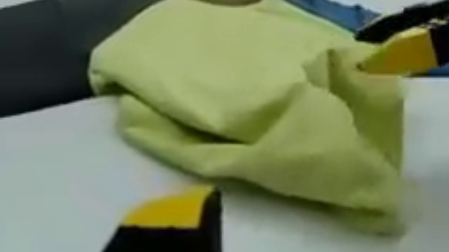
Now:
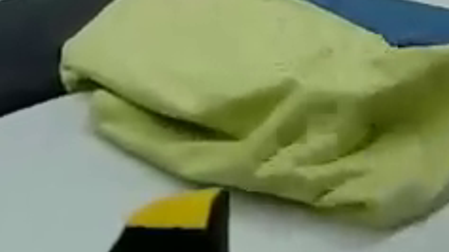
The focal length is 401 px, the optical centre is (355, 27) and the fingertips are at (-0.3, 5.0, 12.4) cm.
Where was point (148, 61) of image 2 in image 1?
[175, 71]
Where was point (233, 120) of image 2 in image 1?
[256, 132]
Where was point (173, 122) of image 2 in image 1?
[198, 133]
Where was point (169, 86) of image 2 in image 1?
[195, 97]
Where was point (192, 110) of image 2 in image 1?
[217, 124]
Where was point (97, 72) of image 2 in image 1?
[125, 78]
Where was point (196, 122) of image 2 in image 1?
[220, 134]
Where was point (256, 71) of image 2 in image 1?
[279, 87]
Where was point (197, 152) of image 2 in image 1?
[220, 161]
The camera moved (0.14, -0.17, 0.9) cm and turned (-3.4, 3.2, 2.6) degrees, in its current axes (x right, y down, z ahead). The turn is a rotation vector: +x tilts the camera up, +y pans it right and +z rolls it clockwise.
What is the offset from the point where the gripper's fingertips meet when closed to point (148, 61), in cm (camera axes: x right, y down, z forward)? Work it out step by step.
Match in image 1: (175, 71)
Lens distortion: too large to triangulate
Estimated depth ≈ 26.7 cm
Right of the camera ≈ -15.2 cm
Down from the camera ≈ 2.5 cm
From the fingertips = (right, down, depth) − fingertips = (-15.2, 2.5, 26.7) − (-0.3, 5.0, 12.4) = (-14.9, -2.5, 14.3) cm
Between the fingers? no
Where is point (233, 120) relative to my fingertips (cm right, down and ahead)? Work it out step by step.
Match in image 1: (256, 132)
Lens distortion: small
Corrected for the turn = (256, 132) rotated by (3.4, -3.2, -2.6) degrees = (238, 113)
Disparity in y = 113 − 120 = -7 px, too small to triangulate
Estimated depth ≈ 23.6 cm
Right of the camera ≈ -7.5 cm
Down from the camera ≈ 5.8 cm
From the fingertips = (right, down, depth) − fingertips = (-7.5, 5.8, 23.6) − (-0.3, 5.0, 12.4) = (-7.2, 0.8, 11.2) cm
Between the fingers? no
